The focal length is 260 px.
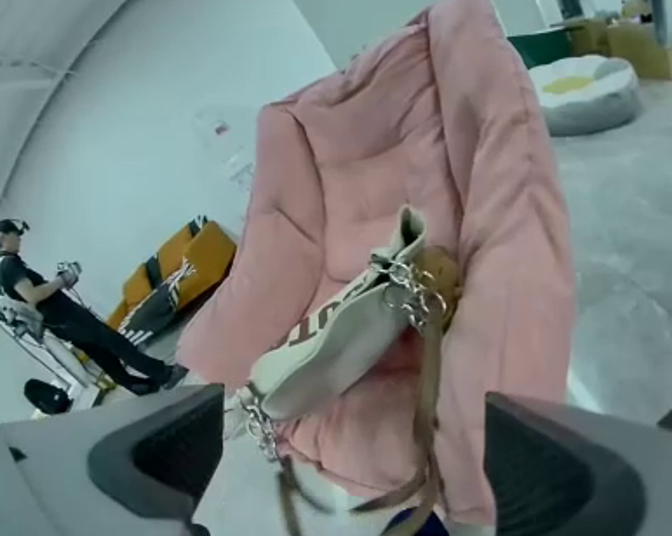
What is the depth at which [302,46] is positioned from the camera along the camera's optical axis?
1841 millimetres

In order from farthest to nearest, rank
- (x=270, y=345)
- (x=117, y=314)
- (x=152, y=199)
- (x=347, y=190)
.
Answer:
(x=117, y=314), (x=152, y=199), (x=347, y=190), (x=270, y=345)

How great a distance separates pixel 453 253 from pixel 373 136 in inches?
11.83

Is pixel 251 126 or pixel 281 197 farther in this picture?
pixel 251 126

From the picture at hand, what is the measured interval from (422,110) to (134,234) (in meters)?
3.143

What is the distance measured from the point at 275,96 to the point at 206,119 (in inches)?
24.78

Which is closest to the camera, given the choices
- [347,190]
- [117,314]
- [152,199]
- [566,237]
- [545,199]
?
[566,237]

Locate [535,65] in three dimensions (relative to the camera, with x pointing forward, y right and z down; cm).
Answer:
(146.2, 158.0, -162.9)

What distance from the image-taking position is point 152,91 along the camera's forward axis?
183.4 centimetres

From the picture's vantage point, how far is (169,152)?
84.43 inches

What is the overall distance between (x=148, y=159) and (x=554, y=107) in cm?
326.2

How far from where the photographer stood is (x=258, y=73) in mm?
1918

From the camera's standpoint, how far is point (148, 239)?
2550mm

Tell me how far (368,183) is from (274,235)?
9.97 inches

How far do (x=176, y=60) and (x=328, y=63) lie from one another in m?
1.339

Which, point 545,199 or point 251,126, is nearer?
point 545,199

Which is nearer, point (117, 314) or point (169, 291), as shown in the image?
point (169, 291)

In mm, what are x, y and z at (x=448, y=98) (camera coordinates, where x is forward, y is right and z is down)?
(369, 184, -281)

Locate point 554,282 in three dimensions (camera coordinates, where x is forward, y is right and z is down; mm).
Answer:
(166, 167, 11)

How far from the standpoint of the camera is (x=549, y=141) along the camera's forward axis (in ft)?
0.729

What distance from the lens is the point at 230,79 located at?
190.5 cm

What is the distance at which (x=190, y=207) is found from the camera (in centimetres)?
245.3

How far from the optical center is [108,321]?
2506mm
